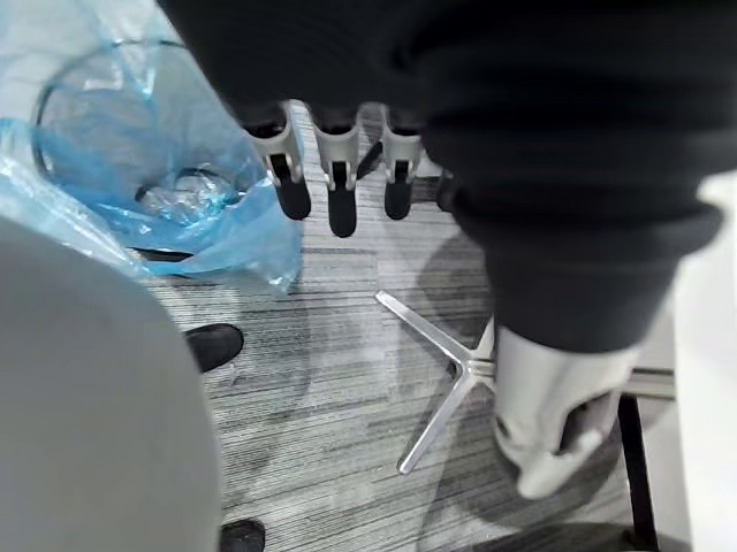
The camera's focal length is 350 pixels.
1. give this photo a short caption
robot hand above a grey streaked floor
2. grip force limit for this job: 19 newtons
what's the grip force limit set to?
19 newtons
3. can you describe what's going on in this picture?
a black and grey robot hand hangs over a floor with a streaky grey pattern. a bin with a thin blue plastic liner is at the upper left, and a silvery y-shaped metal piece shows near the middle. a big smooth pale shape fills the lower left, with a white surface along the right edge.
4. Okay, the blue-lined bin at 105,173 versus the surface at 615,483: which one's closer to the camera?
The blue-lined bin at 105,173
5. What is the depth value of the surface at 101,165?
0.400 metres
